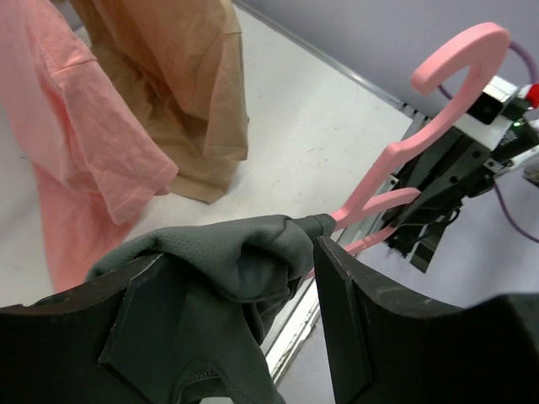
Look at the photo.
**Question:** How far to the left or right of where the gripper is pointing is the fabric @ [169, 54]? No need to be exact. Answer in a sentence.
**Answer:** Taken left-right from the claw, the fabric @ [169, 54] is located 128 mm left.

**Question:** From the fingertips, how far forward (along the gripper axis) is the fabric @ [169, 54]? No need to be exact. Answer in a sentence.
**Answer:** Projected onto the approach axis, the distance from the fingertips to the fabric @ [169, 54] comes to 372 mm.

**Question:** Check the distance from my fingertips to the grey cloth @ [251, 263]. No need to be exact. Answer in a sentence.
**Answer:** The straight-line distance between the gripper tips and the grey cloth @ [251, 263] is 12 mm.

